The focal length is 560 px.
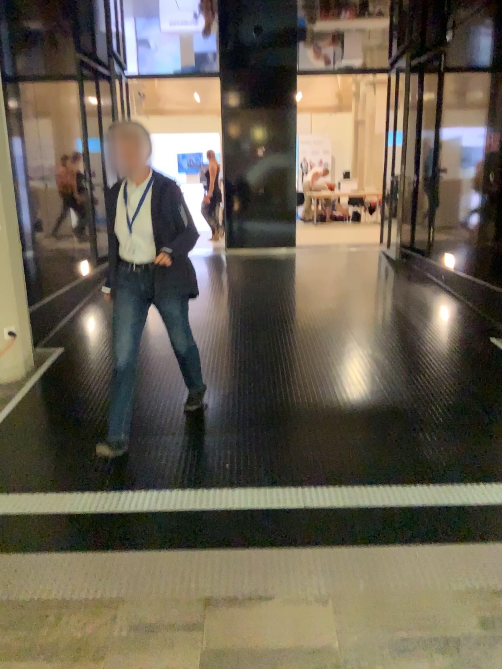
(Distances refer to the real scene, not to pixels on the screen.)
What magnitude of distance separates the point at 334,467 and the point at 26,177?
3.40 meters

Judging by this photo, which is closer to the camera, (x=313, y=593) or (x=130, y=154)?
(x=313, y=593)

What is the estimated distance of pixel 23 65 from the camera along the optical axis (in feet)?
14.9

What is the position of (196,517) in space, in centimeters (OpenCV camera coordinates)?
(-25, 82, 248)

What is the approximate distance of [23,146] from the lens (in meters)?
4.48

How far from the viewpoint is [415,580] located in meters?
2.12

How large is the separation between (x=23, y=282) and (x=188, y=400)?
1880 mm

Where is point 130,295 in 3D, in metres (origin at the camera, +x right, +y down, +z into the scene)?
(-0.67, -0.21, 3.08)

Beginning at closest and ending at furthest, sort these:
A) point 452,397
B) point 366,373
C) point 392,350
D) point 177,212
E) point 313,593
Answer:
point 313,593, point 177,212, point 452,397, point 366,373, point 392,350

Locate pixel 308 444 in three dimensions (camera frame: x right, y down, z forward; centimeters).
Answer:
(32, 63, 312)

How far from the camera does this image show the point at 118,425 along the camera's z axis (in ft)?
9.67

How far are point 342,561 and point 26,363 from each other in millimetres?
3022

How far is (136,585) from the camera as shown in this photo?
2.12m

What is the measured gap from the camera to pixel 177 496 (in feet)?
8.63

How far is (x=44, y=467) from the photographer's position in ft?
9.84

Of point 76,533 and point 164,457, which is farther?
point 164,457

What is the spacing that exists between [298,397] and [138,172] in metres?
1.74

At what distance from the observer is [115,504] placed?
8.50ft

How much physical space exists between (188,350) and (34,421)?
1.07 meters

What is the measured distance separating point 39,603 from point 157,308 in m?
1.61

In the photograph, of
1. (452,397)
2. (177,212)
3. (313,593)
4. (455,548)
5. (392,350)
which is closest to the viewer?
(313,593)

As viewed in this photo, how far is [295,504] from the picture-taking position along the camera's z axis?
257cm
